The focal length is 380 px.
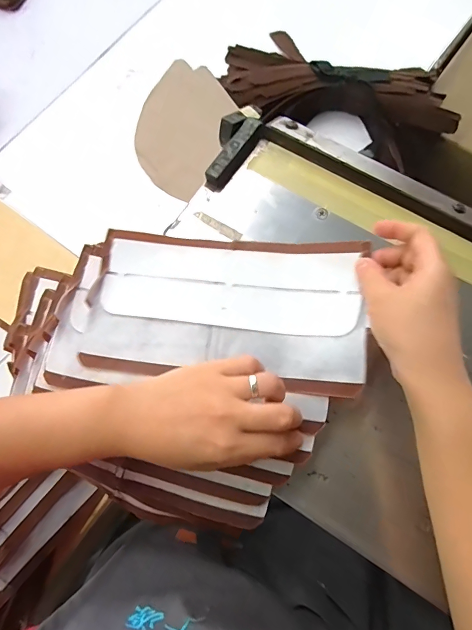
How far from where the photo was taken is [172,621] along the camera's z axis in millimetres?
199

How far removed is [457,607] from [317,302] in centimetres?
21.1

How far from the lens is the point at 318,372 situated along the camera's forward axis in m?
0.293

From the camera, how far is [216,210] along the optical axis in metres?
0.366

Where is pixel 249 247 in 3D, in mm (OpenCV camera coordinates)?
(12, -60, 333)

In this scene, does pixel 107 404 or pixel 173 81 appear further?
pixel 173 81

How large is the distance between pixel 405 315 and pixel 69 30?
0.735m

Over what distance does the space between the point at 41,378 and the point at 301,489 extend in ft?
0.748

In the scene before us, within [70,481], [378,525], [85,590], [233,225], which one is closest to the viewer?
[85,590]

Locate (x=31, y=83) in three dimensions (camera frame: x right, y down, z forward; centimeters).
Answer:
(-33.1, -37.4, 60.9)

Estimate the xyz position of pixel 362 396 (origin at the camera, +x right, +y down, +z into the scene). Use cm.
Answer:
(10.5, 6.8, 31.3)

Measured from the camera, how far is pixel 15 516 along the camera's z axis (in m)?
0.368

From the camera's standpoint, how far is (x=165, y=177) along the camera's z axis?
527 mm

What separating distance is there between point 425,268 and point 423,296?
0.022 meters

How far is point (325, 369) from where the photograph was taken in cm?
29.2

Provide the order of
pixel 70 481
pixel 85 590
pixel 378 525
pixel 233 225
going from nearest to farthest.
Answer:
1. pixel 85 590
2. pixel 378 525
3. pixel 233 225
4. pixel 70 481

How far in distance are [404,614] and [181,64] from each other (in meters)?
0.784

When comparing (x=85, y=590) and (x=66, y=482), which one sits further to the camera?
(x=66, y=482)

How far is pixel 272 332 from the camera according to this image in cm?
30.5

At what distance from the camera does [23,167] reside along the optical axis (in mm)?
552

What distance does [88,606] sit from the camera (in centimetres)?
20.4

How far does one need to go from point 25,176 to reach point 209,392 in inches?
19.30

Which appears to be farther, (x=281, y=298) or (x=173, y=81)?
(x=173, y=81)
